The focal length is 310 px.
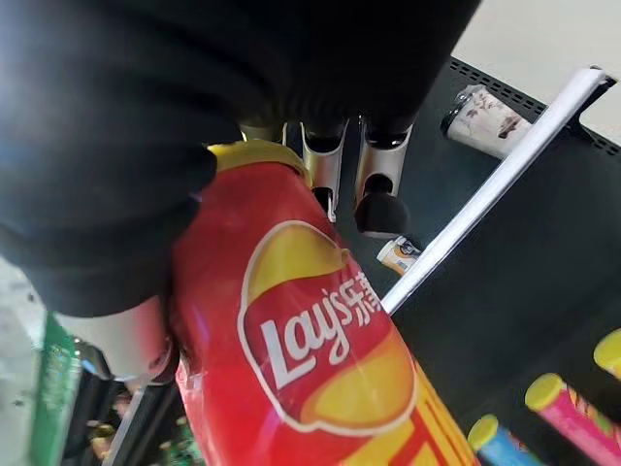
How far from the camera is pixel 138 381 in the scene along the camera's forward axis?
0.094 metres

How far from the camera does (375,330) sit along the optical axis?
0.299 feet

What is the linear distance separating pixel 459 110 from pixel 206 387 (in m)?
0.530

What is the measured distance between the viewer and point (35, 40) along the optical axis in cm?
4.1

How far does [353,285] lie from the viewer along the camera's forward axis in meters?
0.094

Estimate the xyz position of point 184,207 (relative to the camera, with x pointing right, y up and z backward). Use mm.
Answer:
(-24, 9, -67)

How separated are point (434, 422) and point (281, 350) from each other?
0.173 feet

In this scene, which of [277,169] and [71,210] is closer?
[71,210]

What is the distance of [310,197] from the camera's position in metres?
0.102

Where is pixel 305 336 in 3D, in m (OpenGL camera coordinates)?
(0.003, -0.025, -0.085)

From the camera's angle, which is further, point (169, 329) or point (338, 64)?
point (169, 329)

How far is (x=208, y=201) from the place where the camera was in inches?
3.54

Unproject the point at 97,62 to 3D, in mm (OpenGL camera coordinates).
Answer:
(-28, 26, -44)

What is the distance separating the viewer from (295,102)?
7.4 centimetres

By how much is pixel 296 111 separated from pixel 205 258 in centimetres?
4.6

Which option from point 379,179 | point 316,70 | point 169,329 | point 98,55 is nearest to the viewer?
point 98,55

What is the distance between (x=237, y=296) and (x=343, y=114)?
58 mm

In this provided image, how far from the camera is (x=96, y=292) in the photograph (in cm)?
6.8

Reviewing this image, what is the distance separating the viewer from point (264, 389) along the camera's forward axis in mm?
83

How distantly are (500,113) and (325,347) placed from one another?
0.502 metres

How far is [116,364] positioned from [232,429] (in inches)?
1.44

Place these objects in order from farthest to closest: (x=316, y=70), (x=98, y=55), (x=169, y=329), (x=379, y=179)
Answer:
(x=379, y=179), (x=169, y=329), (x=316, y=70), (x=98, y=55)
